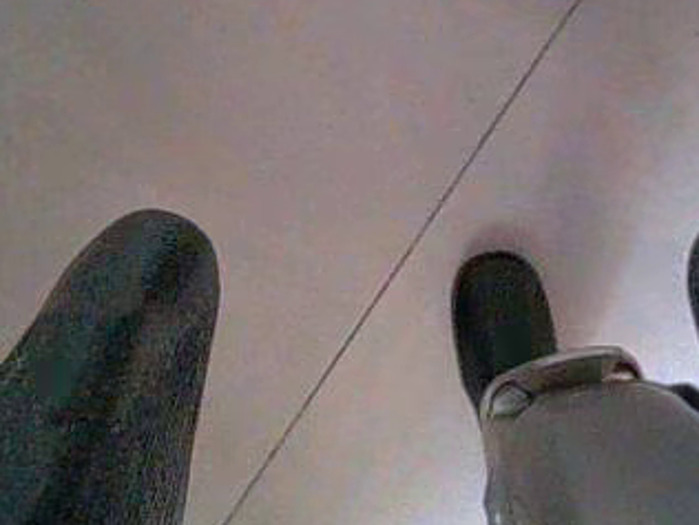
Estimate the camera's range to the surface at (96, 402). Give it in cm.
6.9 cm
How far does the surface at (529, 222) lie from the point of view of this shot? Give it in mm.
617 mm
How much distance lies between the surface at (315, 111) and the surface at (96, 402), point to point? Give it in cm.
56.0 cm
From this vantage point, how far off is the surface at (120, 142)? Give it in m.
0.632 m
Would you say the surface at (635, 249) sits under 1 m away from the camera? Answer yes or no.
yes
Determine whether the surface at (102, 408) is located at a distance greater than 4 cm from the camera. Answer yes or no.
yes
